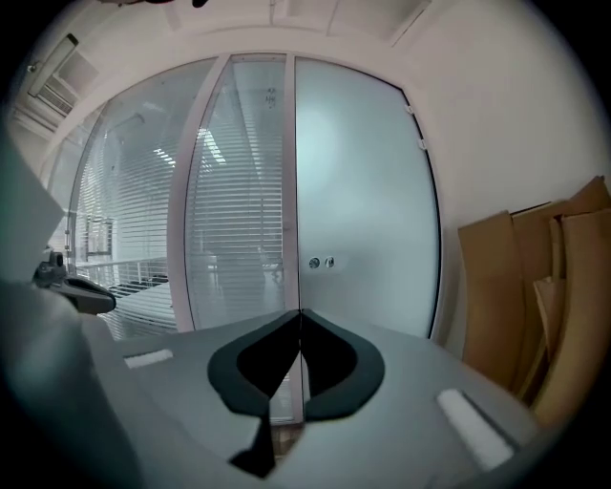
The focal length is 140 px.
Input: how far between the door seen at (x=368, y=201) and the spot at pixel (x=259, y=194)
Give it in meters.
Output: around 0.443 m
Input: camera to the door seen at (x=368, y=201) distance pls
Give it in meters.
Output: around 0.575 m
Input: does the spot at pixel (x=412, y=294) sit further than 1.2 m away from the lens
Output: no
Input: Tell me the distance between the camera and the spot at pixel (x=267, y=227). Give it in meters.
Output: around 0.500 m
Input: Does the camera see the spot at pixel (x=410, y=280) at a greater distance than the spot at pixel (x=259, y=194)?
Output: yes
Input: how far apart the spot at pixel (x=189, y=166) and the spot at pixel (x=267, y=227)
Give it in meters.
Output: around 0.394 m
Input: How far is the spot at pixel (x=220, y=153) from where the picture was taken, in meters?
Output: around 0.466 m
Input: What depth would a depth sensor at the camera report for the spot at pixel (x=189, y=166), in meters?
Output: around 0.430 m
